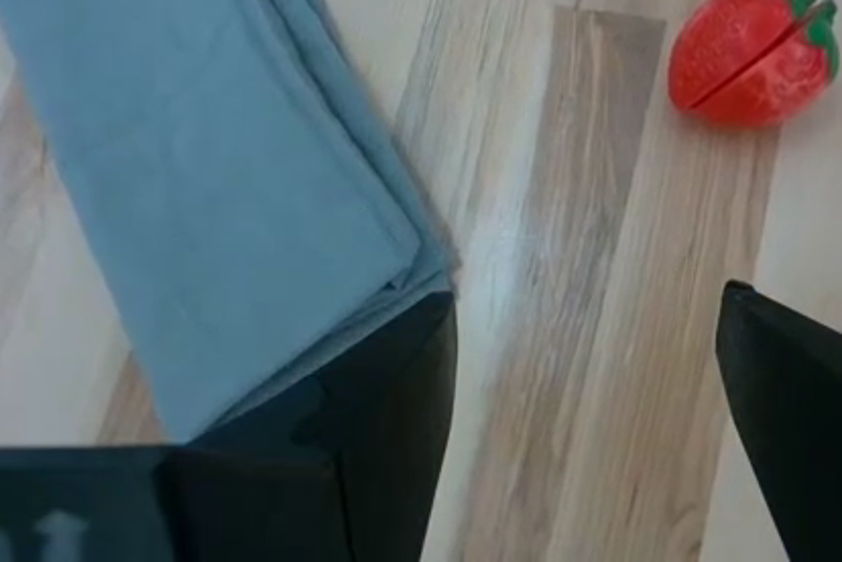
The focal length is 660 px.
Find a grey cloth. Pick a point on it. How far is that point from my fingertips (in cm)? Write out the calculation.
Where the fingertips would meet: pixel (582, 318), depth: about 11.0 cm
Grey cloth: pixel (267, 249), depth: about 21.9 cm
Forward = object depth - fingertip depth = 21.9 - 11.0 = 10.9 cm
Right of the fingertips: about -9.5 cm
Down from the fingertips: about -0.4 cm
Total distance = sqrt(forward^2 + right^2 + down^2) = sqrt(10.9^2 + (-9.5)^2 + (-0.4)^2) = 14.5 cm
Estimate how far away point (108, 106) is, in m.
0.25
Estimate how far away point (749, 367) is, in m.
0.09
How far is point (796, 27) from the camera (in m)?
0.18
